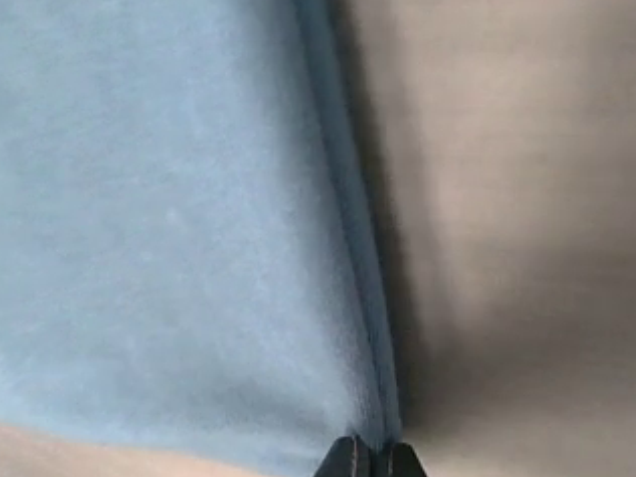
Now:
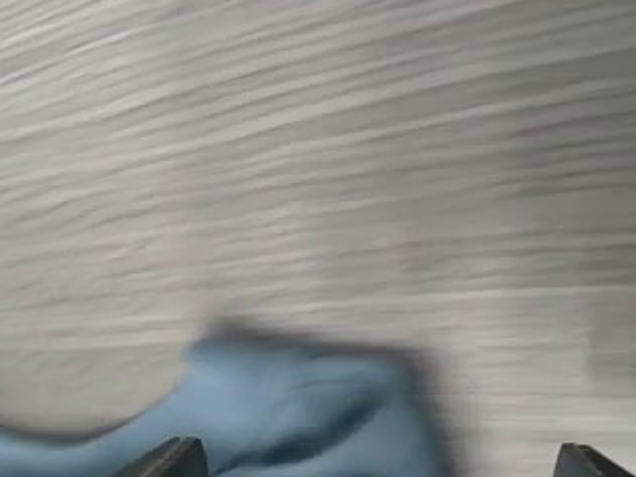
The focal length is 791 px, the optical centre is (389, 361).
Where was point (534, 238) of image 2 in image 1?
out of view
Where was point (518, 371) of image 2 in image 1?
out of view
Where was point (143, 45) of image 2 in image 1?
out of view
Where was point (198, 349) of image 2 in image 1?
out of view
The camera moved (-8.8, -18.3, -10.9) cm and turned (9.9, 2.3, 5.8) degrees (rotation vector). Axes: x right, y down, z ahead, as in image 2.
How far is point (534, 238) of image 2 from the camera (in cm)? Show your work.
In image 1: out of view, so can't triangulate
Depth by eye ≈ 15.9 cm
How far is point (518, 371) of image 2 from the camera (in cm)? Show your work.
In image 1: out of view, so can't triangulate
Depth by eye ≈ 17.5 cm
